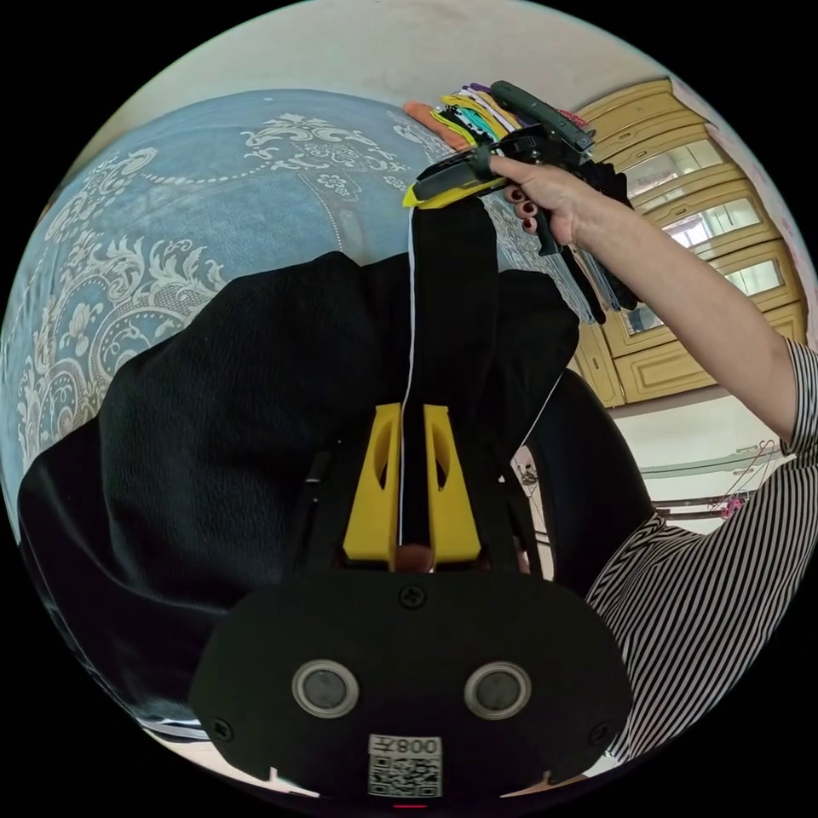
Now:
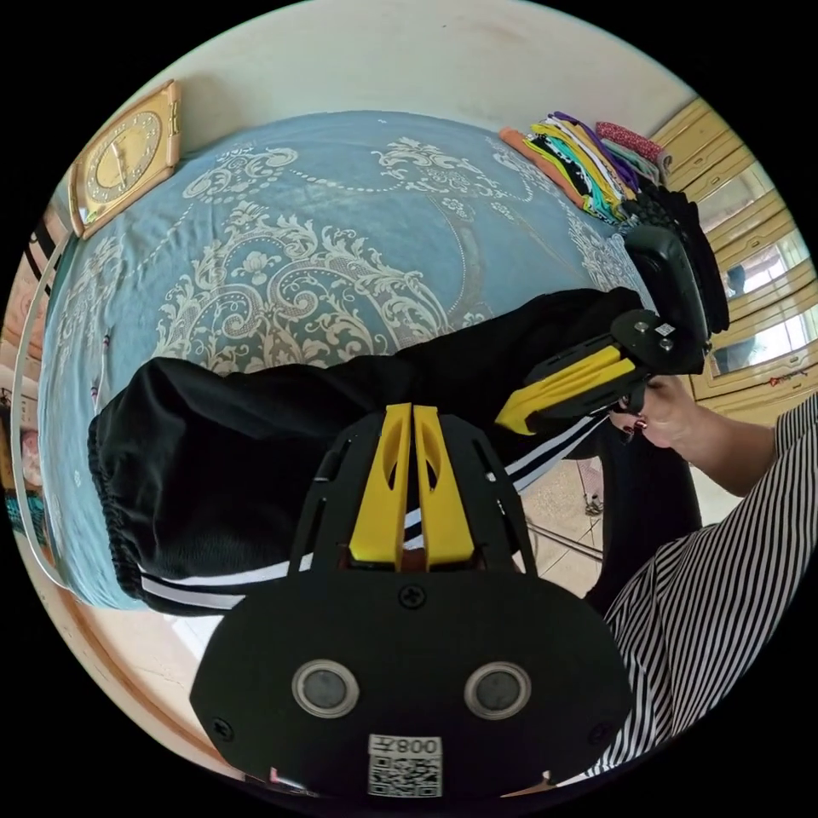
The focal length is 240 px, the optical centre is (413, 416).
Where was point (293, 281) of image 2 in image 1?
[113, 339]
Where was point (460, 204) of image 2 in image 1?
[342, 181]
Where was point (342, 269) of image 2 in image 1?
[169, 304]
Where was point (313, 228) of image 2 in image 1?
[142, 249]
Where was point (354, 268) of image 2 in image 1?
[184, 298]
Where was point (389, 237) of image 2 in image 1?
[236, 238]
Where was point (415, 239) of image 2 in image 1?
[272, 233]
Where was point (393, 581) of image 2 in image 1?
on the gripper
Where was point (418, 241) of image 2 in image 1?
[277, 236]
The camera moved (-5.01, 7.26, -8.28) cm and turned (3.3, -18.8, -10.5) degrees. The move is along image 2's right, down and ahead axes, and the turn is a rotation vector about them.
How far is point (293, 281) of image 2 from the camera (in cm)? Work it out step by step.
In image 1: (113, 339)
Lens distortion: too large to triangulate
Depth ≈ 26.6 cm
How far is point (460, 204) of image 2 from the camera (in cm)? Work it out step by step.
In image 1: (342, 181)
Lens distortion: too large to triangulate
Depth ≈ 36.7 cm
